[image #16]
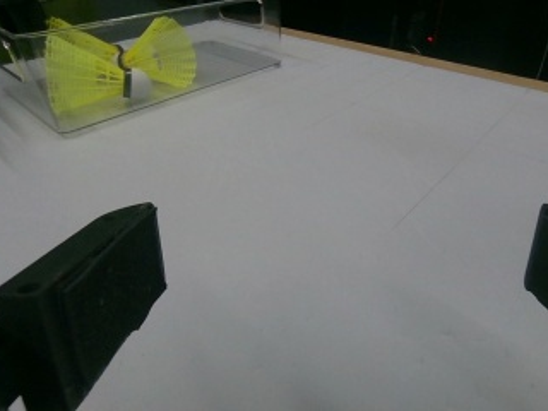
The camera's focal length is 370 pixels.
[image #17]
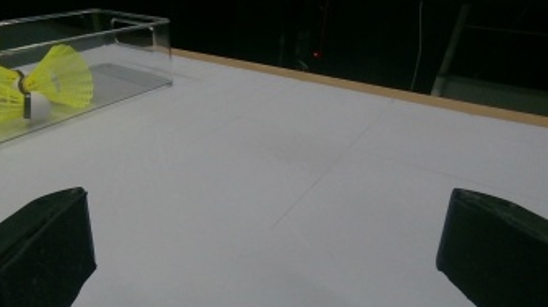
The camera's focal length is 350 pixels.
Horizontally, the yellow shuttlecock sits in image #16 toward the left.
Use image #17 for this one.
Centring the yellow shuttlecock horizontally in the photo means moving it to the right.
